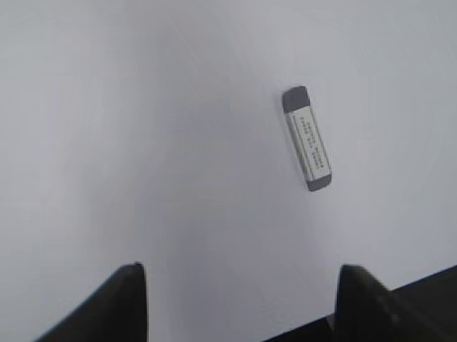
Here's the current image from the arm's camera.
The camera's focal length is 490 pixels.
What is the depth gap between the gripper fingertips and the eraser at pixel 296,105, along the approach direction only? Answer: 0.184 m.
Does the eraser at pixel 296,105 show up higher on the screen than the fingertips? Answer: Yes.
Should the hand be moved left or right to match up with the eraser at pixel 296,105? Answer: Right.
